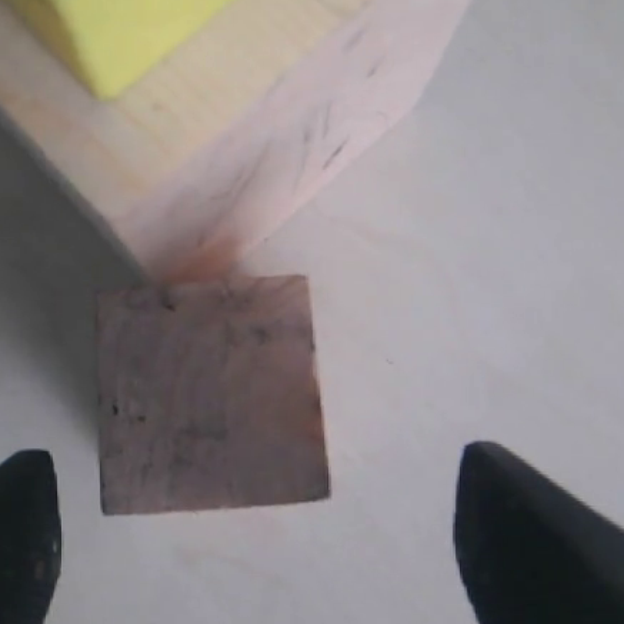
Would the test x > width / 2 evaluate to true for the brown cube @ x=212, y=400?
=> no
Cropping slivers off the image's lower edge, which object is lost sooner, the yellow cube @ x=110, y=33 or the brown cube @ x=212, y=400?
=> the brown cube
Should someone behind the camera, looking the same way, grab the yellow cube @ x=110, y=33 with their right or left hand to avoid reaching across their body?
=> left
